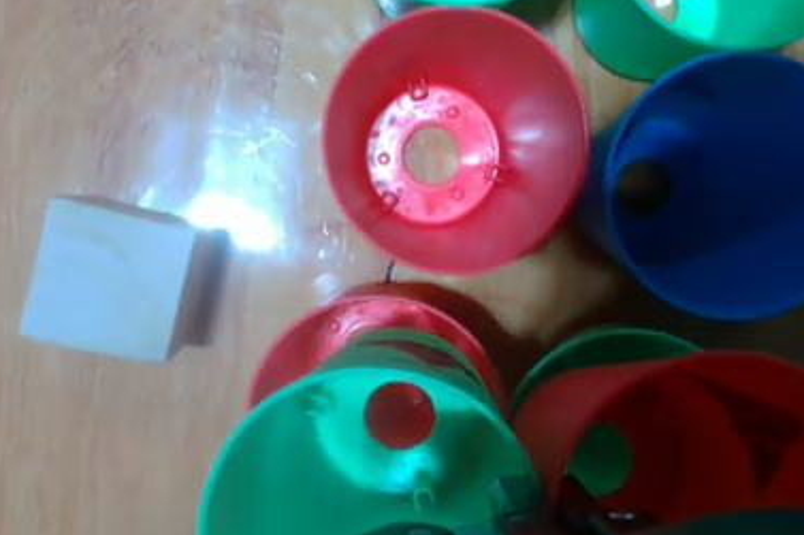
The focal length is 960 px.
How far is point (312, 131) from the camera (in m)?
0.36
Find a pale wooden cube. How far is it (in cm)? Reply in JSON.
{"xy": [118, 273], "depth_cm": 31.6}
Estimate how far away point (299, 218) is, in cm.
36.8
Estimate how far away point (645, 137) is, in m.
0.36
